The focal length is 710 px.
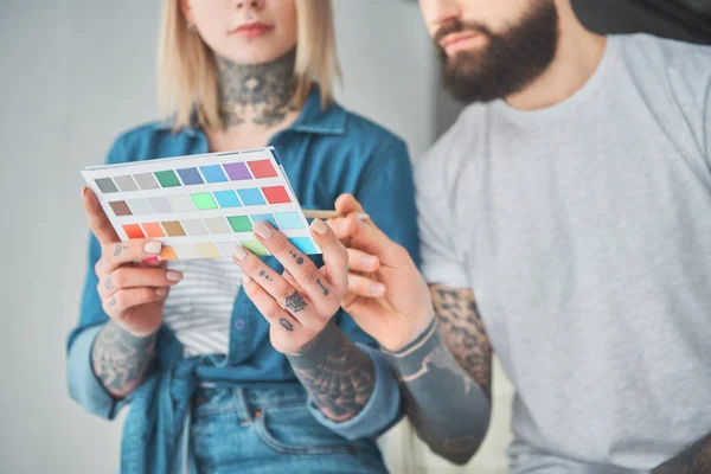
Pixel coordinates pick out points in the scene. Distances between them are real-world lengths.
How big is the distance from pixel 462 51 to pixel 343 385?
1.60 feet

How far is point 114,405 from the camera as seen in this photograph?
103 centimetres

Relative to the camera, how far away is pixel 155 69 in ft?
3.59

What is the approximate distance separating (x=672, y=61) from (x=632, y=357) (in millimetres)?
360

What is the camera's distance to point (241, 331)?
970 millimetres

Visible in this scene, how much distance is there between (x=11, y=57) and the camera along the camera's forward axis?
3.50ft

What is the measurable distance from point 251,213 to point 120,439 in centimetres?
53

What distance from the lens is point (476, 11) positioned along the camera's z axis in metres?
0.95

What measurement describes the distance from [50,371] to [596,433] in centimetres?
78

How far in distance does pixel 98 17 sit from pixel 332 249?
0.63 meters

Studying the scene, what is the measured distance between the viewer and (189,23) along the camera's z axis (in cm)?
105

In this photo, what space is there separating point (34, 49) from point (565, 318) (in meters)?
0.87

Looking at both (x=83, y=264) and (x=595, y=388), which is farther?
(x=83, y=264)

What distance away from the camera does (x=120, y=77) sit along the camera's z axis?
1.10m

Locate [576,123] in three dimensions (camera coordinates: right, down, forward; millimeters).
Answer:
(285, -146, 910)

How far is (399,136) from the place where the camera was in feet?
3.60

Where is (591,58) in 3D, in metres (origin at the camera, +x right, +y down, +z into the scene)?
(0.30, -0.23, 0.91)

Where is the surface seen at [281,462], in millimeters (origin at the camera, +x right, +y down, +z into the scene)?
(-100, 306, 956)

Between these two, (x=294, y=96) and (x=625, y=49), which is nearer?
(x=625, y=49)

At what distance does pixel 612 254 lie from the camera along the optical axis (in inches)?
34.0
